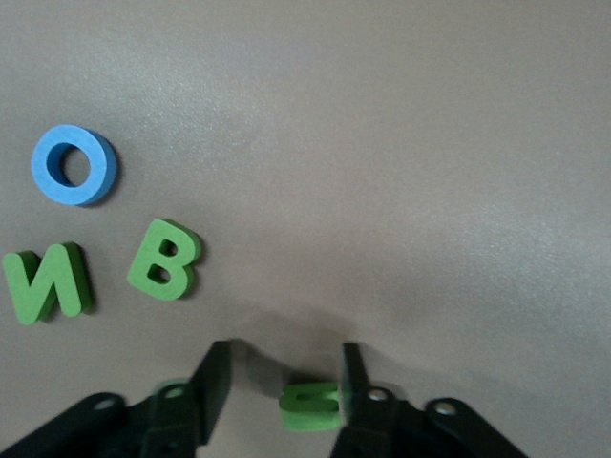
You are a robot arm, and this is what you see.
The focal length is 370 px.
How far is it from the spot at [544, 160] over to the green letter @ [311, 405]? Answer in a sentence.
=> They're about 13.7 centimetres apart.
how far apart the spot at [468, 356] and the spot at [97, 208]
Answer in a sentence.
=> My estimate is 17.2 centimetres.
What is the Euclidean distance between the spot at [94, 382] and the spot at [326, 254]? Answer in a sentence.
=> It comes to 12.1 centimetres.
